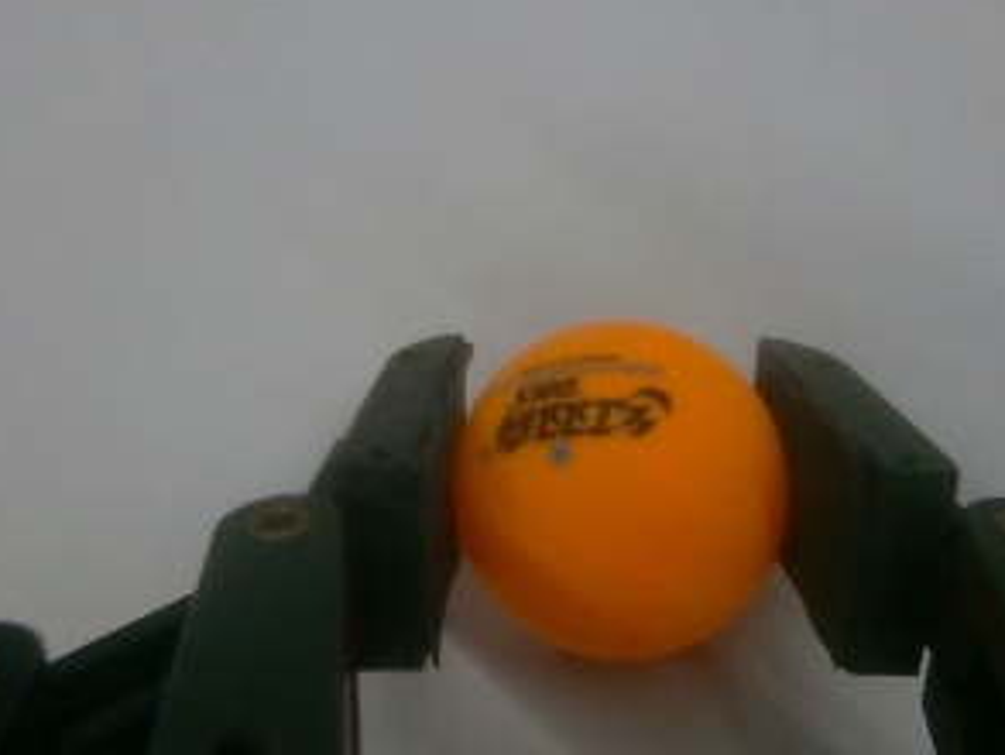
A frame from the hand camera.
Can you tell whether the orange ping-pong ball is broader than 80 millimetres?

No.

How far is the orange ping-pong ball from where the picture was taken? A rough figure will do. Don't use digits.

Sixty-eight millimetres.

